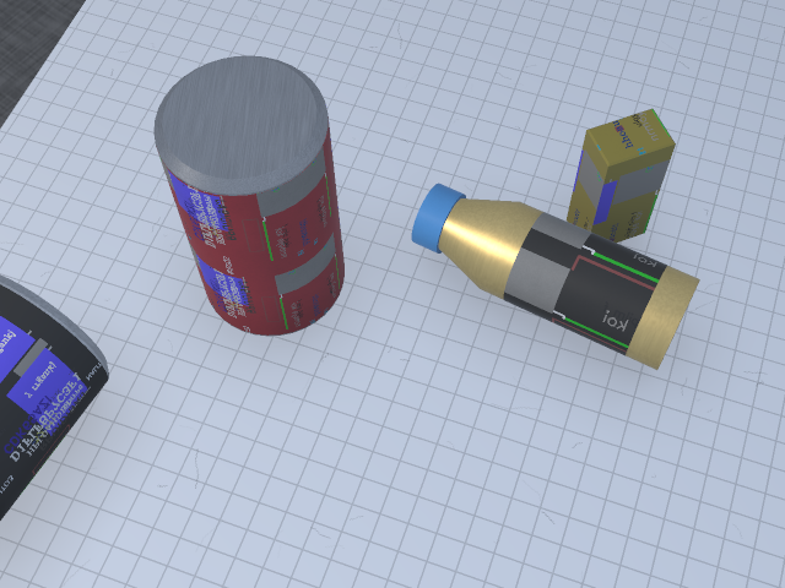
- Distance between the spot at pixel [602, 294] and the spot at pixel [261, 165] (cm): 15.9
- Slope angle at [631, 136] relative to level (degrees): 0
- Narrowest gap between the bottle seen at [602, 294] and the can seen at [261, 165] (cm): 3.2
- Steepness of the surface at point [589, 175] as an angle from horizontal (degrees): 90
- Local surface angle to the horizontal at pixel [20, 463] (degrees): 80
